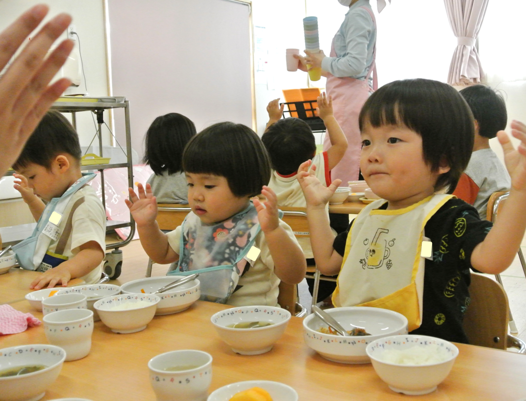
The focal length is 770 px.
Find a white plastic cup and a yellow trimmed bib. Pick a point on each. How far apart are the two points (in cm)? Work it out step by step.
White plastic cup: pixel (181, 378), depth ≈ 88.7 cm
Yellow trimmed bib: pixel (387, 259), depth ≈ 135.3 cm
Difference in the image plane ≈ 32.9 cm
Depth difference = 135.3 − 88.7 = 46.6 cm
Distance = √(difference in the image plane² + depth difference²) = √(32.9² + 46.6²) = 57.0 cm
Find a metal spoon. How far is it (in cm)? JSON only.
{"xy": [332, 321], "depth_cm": 108.8}
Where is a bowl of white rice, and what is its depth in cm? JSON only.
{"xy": [412, 361], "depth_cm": 95.0}
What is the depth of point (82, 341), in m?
1.063
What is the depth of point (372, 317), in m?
1.132
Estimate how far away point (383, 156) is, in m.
1.323
